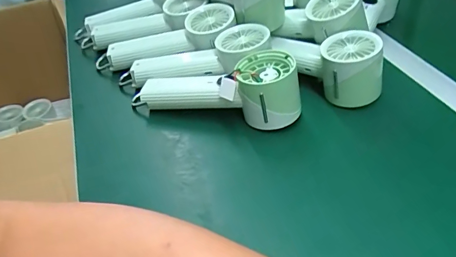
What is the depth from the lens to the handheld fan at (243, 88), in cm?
42.1
